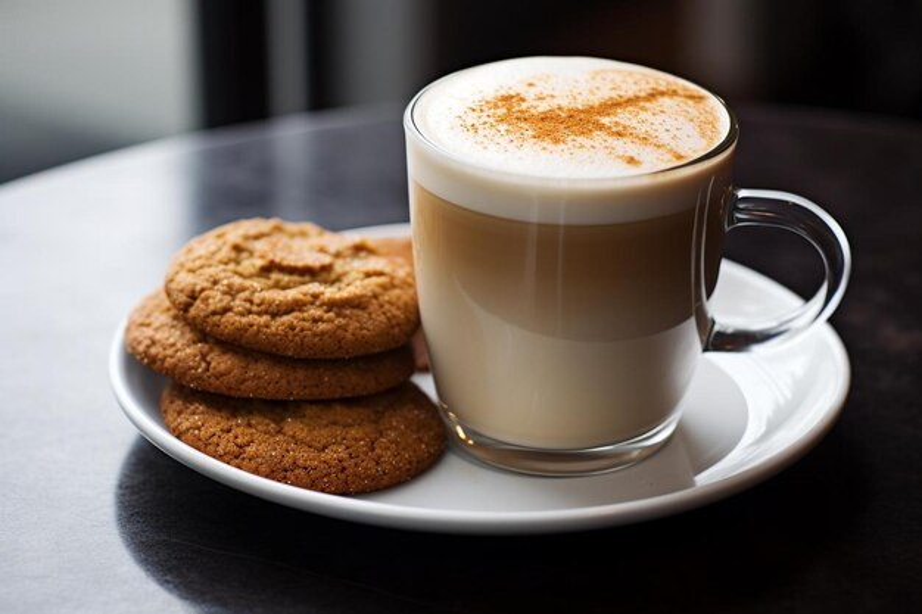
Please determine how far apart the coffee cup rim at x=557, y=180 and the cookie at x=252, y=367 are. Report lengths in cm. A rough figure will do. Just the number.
10
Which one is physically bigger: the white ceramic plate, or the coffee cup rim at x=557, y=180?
white ceramic plate
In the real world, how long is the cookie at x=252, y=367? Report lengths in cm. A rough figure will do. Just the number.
7
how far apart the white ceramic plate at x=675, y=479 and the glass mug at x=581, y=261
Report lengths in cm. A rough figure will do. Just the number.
7
